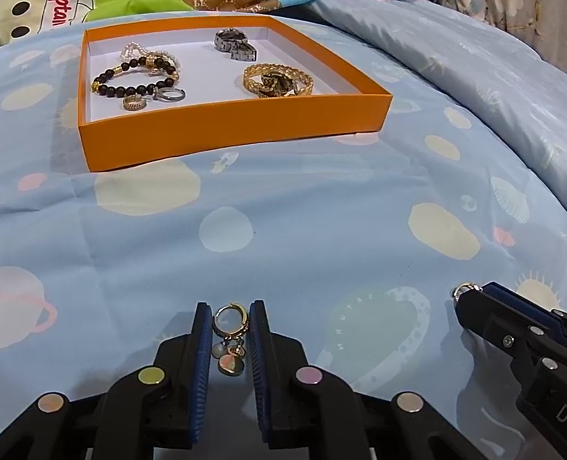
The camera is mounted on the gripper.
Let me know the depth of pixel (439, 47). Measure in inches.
The camera is 15 in from pixel (439, 47).
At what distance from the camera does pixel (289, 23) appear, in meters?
Close to 0.42 m.
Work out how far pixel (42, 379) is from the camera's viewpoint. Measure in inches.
4 in or so.
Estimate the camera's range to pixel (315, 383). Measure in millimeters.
It's 77 mm away.
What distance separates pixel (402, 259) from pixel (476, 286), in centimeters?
Roughly 5 cm.
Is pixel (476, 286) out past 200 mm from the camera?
Nope
